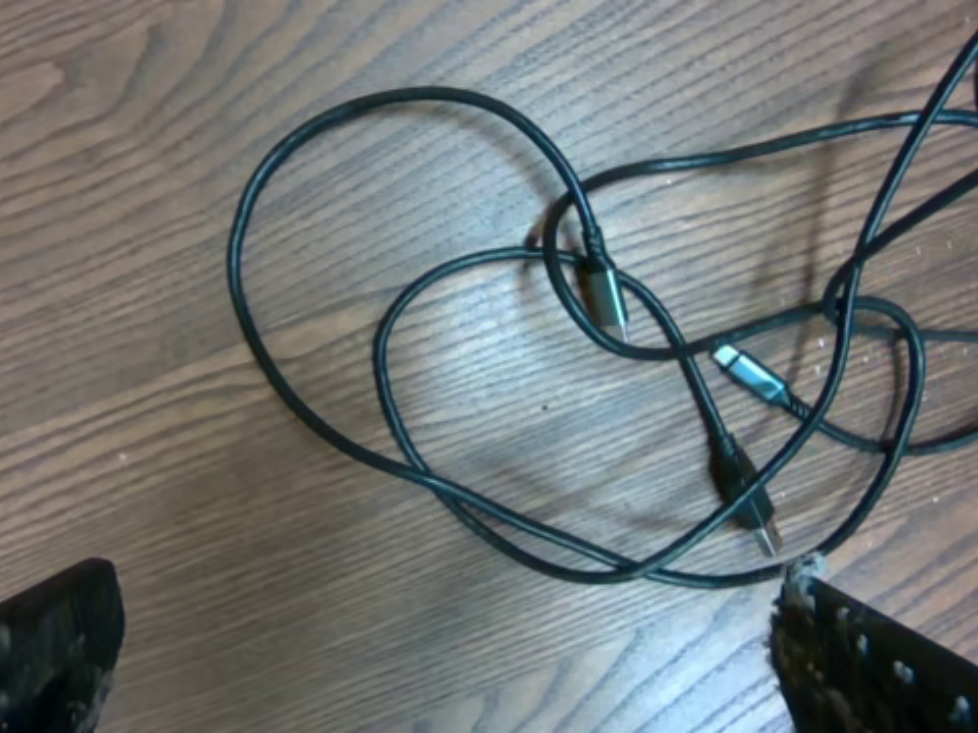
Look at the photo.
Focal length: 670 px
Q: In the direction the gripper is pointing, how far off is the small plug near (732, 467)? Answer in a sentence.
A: The axial distance from the jaws to the small plug near (732, 467) is 0.137 metres.
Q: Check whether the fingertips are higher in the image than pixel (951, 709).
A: Yes.
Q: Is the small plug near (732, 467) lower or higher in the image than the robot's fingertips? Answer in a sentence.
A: In the image, the small plug near (732, 467) appears higher than the robot's fingertips.
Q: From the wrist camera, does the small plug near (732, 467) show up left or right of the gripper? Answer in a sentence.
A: The small plug near (732, 467) lies to the gripper's right.
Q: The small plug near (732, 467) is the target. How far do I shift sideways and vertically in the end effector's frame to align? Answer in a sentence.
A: To line the gripper up with the small plug near (732, 467) in its own frame, it should move 0.103 metres right and 0.071 metres down.
